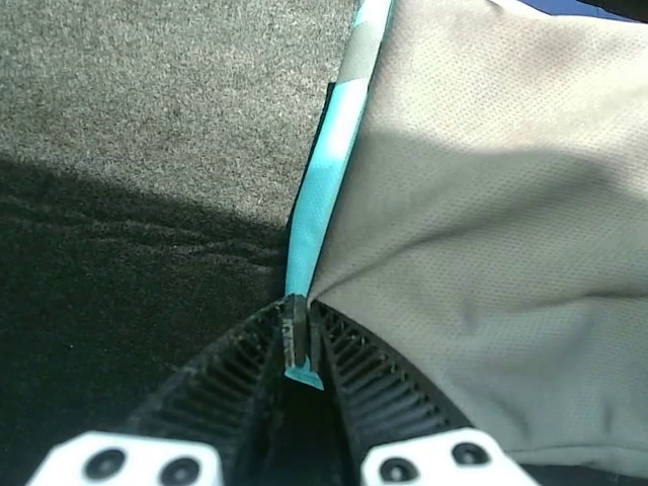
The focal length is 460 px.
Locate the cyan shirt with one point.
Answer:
[322,177]

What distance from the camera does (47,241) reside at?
0.658 feet

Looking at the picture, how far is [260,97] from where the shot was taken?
0.213 metres

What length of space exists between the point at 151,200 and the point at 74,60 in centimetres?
6.9

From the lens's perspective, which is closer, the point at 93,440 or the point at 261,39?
the point at 93,440

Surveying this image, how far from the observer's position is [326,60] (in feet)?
0.712

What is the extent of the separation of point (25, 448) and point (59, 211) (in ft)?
0.344

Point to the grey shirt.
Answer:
(486, 233)

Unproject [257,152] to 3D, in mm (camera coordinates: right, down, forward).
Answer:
(-29, -39, 213)

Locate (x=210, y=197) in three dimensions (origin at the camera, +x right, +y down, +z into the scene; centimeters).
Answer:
(-5.0, -1.7, 21.1)

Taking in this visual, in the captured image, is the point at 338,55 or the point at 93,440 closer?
the point at 93,440

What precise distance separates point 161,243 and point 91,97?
0.070 metres

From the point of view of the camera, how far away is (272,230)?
215mm

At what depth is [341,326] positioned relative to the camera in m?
0.119

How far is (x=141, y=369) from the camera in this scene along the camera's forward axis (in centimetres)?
20.8

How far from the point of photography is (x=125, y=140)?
20.5 cm

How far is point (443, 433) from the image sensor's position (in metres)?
0.084

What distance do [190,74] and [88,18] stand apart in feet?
0.159
